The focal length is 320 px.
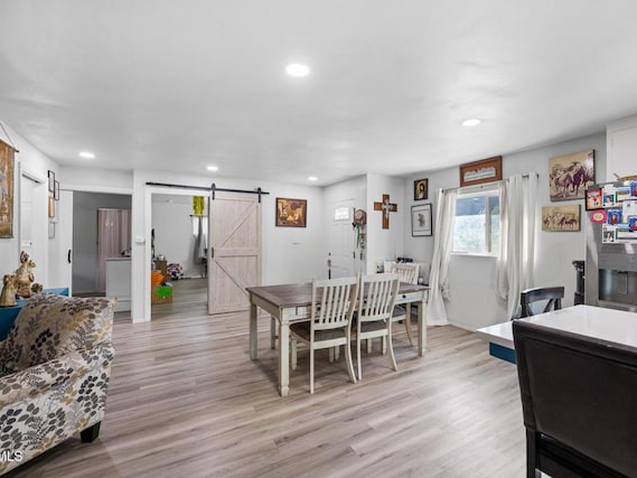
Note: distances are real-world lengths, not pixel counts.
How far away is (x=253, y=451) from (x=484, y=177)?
156 inches

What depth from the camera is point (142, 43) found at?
1.76 metres

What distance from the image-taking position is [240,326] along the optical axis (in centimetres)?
474

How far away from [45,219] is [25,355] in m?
2.93

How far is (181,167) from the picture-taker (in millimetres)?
4834

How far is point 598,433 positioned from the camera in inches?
31.4

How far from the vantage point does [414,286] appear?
3569mm

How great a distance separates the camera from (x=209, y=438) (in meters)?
2.09

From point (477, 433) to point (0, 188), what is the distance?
4.30 metres

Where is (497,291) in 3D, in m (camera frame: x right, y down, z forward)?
(2.25, 0.66, 3.92)

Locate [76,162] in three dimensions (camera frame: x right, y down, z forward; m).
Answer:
(-3.40, -1.07, 4.69)

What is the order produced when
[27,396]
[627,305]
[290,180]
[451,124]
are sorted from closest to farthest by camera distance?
[27,396] → [627,305] → [451,124] → [290,180]

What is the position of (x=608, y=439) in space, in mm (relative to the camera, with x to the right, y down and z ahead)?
(733, 505, 778)

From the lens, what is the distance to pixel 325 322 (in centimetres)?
277

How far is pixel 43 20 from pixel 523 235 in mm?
4312

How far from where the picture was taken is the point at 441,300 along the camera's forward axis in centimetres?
468

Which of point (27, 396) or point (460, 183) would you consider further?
point (460, 183)

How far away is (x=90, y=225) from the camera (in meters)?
7.49

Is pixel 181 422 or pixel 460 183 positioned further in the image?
pixel 460 183

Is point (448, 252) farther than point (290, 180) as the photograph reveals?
No

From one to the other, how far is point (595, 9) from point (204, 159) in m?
4.06

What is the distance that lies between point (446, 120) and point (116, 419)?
3474mm

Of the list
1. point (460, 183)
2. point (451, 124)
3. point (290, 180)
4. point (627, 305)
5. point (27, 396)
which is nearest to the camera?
point (27, 396)
